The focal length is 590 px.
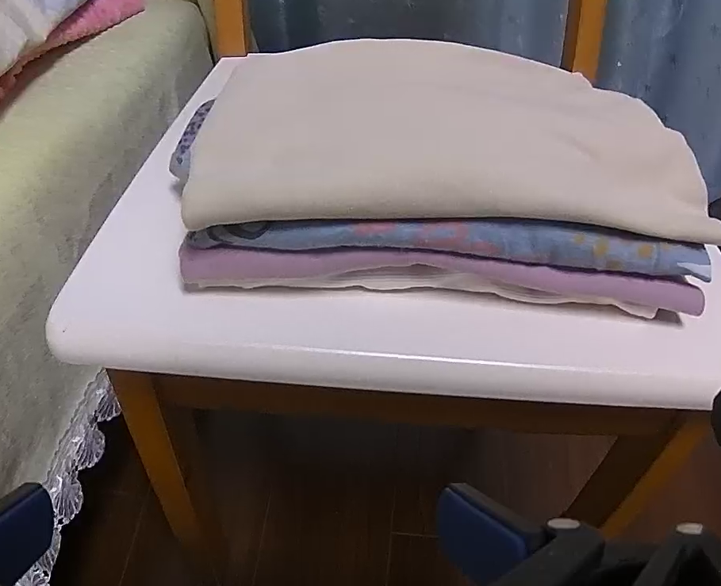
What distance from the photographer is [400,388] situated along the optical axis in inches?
10.18

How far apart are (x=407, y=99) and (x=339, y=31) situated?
777 millimetres

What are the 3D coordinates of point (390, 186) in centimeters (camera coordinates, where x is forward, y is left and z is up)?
(24.1, -1.3, 4.4)

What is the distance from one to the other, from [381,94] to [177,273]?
0.137m

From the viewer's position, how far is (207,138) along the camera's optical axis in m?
0.270

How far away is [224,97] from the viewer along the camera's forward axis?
11.86 inches

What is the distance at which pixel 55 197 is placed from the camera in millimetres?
421

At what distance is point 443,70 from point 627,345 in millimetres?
180

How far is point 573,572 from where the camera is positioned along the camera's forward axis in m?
0.080

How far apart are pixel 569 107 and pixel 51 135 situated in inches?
15.61

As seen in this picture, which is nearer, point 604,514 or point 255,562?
point 604,514

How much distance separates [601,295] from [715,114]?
1.001 meters

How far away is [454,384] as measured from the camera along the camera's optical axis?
0.843 feet

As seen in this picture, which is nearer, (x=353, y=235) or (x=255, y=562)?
(x=353, y=235)

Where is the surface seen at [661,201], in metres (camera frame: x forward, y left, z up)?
(0.260, -0.148, 0.046)

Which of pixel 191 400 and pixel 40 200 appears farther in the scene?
pixel 40 200

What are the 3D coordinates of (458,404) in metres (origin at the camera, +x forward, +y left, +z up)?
(0.288, -0.049, -0.054)

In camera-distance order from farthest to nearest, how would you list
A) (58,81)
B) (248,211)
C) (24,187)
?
(58,81) > (24,187) > (248,211)

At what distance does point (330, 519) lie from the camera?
2.087 ft

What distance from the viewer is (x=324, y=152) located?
25.3cm

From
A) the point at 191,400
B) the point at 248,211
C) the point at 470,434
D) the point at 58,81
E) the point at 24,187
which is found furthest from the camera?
the point at 470,434

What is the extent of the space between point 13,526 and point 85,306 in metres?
0.174

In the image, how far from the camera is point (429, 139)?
25.9 cm
